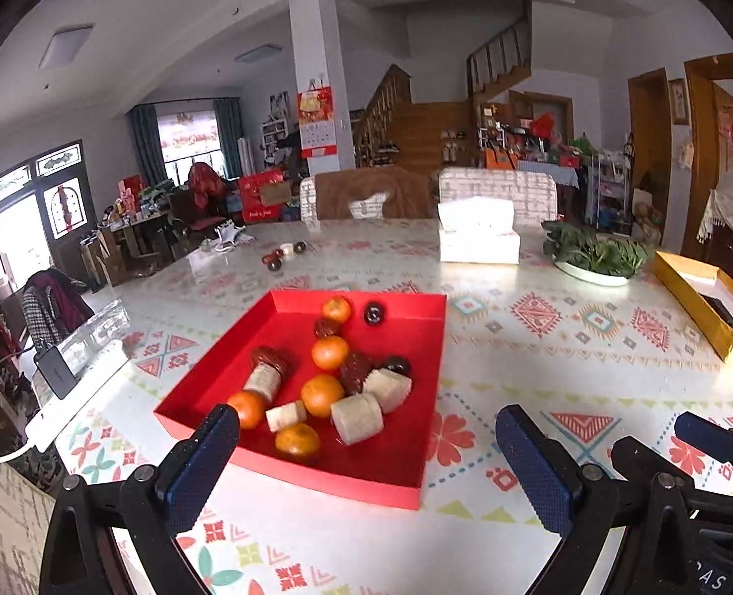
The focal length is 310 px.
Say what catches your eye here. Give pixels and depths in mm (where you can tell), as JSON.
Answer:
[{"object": "white tissue box", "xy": [477, 237], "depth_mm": 469}, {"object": "red tray", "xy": [414, 340], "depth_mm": 321}, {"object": "white power strip", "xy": [77, 393]}, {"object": "yellow box", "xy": [702, 300]}]

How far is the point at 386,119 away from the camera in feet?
12.539

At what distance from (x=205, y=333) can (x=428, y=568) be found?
388 mm

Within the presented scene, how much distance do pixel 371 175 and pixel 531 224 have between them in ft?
1.832

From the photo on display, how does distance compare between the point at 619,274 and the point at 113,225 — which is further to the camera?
the point at 113,225

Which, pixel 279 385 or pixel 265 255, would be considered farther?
pixel 265 255

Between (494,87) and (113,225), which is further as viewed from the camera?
(494,87)

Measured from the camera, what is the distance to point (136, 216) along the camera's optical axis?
3.074 metres

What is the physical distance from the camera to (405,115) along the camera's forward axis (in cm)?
382.1

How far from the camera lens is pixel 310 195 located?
1.075m

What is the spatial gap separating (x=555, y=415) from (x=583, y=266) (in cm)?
31.2

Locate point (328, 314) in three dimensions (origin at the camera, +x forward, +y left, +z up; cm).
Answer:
(35.1, 4.4, -1.9)

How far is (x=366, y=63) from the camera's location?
165.35 inches

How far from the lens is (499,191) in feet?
2.914

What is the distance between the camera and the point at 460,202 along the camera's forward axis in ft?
1.610

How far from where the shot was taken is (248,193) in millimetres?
2679

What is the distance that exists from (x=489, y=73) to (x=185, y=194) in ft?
15.280

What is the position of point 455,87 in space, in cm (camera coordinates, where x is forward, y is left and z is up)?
(387.8, -138.8, 338.2)
